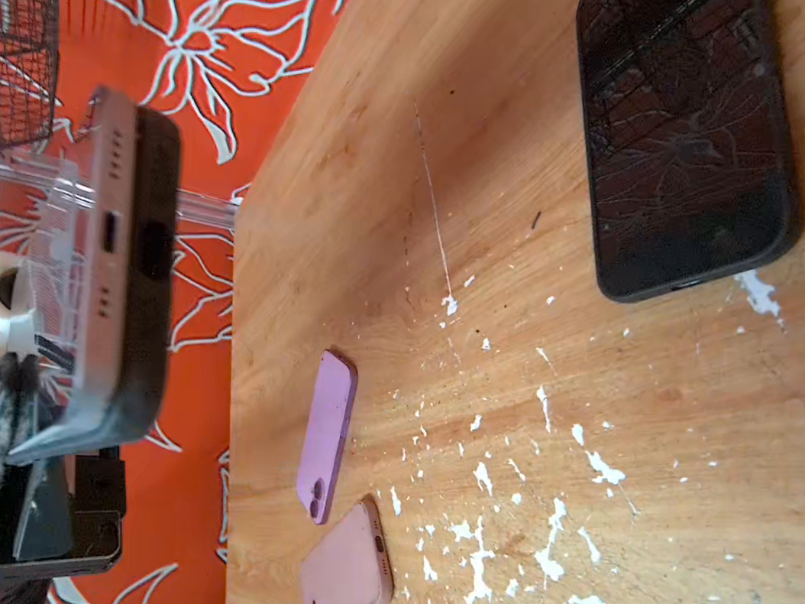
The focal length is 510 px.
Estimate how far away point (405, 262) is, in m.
0.396
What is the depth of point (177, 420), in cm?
83.2
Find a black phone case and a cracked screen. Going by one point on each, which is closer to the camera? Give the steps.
Black phone case: at (153, 241), depth ≈ 11.1 cm
Cracked screen: at (683, 114), depth ≈ 20.4 cm
Depths: 11.1 < 20.4
Closer to the camera: black phone case
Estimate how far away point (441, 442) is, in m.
0.338
